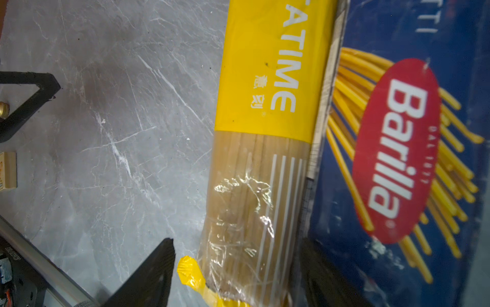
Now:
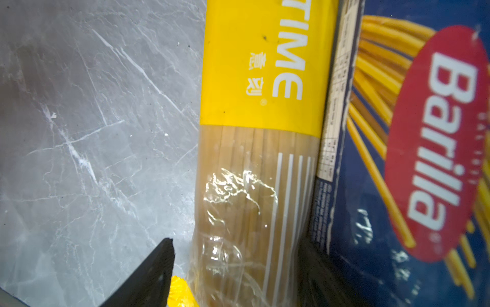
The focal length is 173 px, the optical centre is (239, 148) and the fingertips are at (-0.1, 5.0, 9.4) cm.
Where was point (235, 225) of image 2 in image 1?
[237, 211]
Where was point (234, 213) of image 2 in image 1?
[237, 202]
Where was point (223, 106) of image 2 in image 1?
[232, 116]
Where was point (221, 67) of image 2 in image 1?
[232, 86]
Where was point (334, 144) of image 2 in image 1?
[317, 148]
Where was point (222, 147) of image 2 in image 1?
[230, 148]
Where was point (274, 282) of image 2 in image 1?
[266, 262]
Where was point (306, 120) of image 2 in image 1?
[298, 129]
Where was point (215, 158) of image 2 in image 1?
[224, 157]
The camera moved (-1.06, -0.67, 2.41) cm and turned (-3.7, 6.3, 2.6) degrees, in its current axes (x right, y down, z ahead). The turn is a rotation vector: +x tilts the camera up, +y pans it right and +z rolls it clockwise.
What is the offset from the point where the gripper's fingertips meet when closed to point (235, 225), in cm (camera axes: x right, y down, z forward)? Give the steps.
Same point in image 1: (237, 211)
Lens distortion: small
With the camera's turn undone = (237, 211) rotated by (3.7, -6.3, -2.6) degrees = (221, 199)
Parallax in y = 199 - 225 = -26 px
Pixels from centre = 199 - 148 = 51 px
Depth = (focal length * move down - pixels from centre * move ahead) / parallax = (173 * (-0.67) - 51 * 2.41) / (-26) = (-115.91 - 122.91) / (-26) = -238.82 / (-26) = 9.2 cm
Right of the camera ≈ -0.2 cm
Down from the camera ≈ 3.8 cm
Offset = (right, down, depth) - fingertips = (-0.2, 3.8, 9.2) - (-0.1, 5.0, 9.4) = (-0.1, -1.2, -0.2) cm
Would the fingertips close on that exact spot? maybe
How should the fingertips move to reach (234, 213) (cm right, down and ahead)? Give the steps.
Same point in image 1: (237, 202)
Lens distortion: small
With the camera's turn undone = (237, 202) rotated by (3.7, -6.3, -2.6) degrees = (220, 191)
Parallax in y = 191 - 213 = -22 px
Pixels from centre = 191 - 148 = 43 px
Depth = (focal length * move down - pixels from centre * move ahead) / parallax = (173 * (-0.67) - 43 * 2.41) / (-22) = (-115.91 - 103.63) / (-22) = -219.54 / (-22) = 10.0 cm
Right of the camera ≈ -0.3 cm
Down from the camera ≈ 3.5 cm
Offset = (right, down, depth) - fingertips = (-0.3, 3.5, 10.0) - (-0.1, 5.0, 9.4) = (-0.2, -1.5, 0.6) cm
Would the fingertips close on that exact spot? maybe
